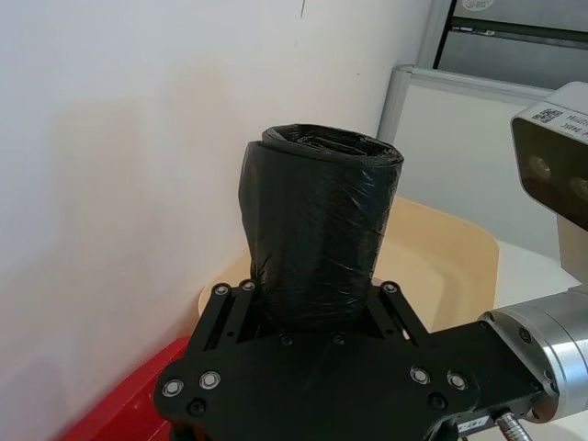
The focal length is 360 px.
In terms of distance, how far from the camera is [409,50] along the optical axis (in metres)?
0.882

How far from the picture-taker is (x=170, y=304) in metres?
0.298

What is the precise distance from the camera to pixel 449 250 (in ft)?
1.789

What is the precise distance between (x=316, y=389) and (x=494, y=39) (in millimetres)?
1169

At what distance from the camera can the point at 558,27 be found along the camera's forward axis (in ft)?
3.023

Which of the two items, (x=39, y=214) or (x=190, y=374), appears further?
(x=39, y=214)

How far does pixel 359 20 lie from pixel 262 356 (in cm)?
50.7

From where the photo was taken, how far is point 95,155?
189 mm

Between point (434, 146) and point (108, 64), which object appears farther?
point (434, 146)

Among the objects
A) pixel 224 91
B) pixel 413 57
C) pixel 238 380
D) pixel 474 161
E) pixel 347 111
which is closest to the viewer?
pixel 238 380

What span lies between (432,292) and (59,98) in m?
0.475

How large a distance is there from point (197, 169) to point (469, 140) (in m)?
0.673

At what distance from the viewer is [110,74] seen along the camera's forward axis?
18.2cm

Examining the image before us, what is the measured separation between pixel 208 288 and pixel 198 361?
0.234 meters

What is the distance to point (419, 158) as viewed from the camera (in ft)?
2.685

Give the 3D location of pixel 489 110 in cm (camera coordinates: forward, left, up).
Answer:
(73.0, -39.9, 22.6)

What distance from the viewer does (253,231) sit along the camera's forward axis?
0.137 m

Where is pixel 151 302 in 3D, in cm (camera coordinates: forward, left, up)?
(27.2, 10.7, -6.1)

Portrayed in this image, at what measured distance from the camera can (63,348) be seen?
0.680ft

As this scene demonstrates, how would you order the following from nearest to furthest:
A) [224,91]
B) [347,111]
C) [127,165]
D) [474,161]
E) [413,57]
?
[127,165], [224,91], [347,111], [474,161], [413,57]

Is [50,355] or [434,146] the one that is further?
[434,146]

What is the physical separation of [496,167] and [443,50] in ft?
1.576

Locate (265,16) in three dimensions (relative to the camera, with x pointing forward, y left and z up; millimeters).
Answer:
(289, 23, 165)
